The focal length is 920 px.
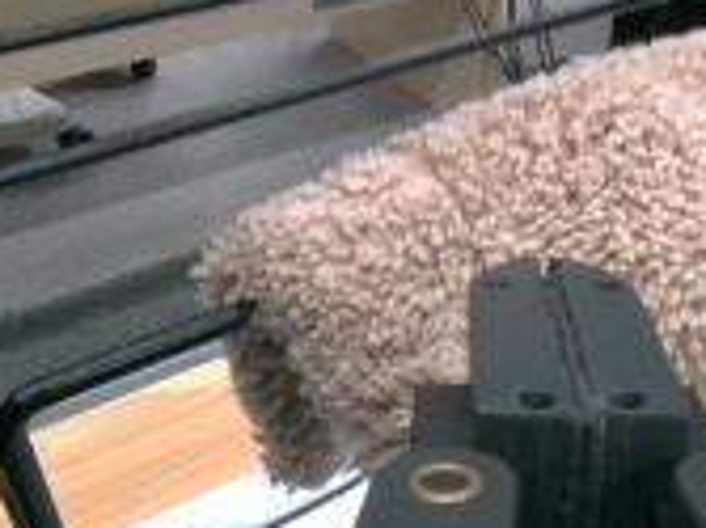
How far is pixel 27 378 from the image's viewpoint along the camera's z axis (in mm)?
1343

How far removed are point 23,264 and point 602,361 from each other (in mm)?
1562

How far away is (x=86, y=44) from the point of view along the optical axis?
4.551ft

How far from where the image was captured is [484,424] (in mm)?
77

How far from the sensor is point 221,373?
1.693ft

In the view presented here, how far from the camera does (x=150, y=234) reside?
1609 millimetres

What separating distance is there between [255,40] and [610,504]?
2254 mm

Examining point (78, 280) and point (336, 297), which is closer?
point (336, 297)

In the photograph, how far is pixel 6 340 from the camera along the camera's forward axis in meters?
1.400

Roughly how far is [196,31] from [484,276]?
4.723 feet

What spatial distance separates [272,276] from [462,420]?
0.039 m

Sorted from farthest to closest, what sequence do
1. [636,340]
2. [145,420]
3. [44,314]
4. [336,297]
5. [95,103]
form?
[95,103] → [44,314] → [145,420] → [336,297] → [636,340]

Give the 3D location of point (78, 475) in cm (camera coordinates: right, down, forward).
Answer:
(-13.2, 10.3, 45.8)

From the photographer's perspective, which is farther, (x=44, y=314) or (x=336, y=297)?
(x=44, y=314)

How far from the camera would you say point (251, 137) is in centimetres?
187.2

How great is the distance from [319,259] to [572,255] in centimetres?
3.3

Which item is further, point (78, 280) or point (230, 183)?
point (230, 183)

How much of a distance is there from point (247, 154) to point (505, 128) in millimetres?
1723

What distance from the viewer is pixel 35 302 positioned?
146.8cm

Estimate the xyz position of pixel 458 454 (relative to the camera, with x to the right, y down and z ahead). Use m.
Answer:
(0.008, 0.015, 0.071)

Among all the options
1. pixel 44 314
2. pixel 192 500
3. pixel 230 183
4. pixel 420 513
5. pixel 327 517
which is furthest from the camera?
pixel 230 183

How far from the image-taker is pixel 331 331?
11.1 centimetres

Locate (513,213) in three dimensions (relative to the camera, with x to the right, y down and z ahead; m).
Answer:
(0.021, -0.006, 0.116)
